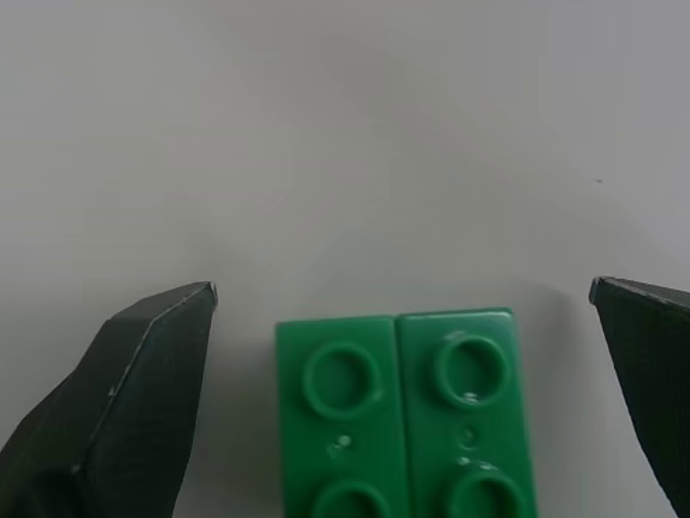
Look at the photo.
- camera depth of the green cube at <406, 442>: 3.1 inches
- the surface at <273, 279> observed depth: 4.4 inches
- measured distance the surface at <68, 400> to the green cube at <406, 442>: 1.7 inches
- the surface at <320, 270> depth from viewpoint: 4.4 inches
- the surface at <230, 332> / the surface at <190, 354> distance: 0.8 inches
